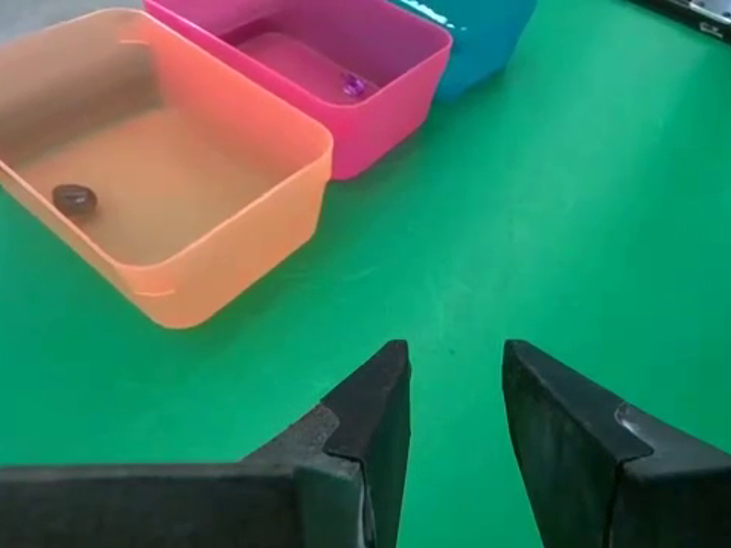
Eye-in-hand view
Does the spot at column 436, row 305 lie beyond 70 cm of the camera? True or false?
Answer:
False
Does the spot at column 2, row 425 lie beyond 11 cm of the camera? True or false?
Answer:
True
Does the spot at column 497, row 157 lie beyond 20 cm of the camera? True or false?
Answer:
True
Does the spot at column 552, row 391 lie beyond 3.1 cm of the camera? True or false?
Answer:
True
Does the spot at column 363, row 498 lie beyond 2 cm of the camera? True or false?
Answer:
True
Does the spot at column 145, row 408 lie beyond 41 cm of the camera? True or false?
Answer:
False
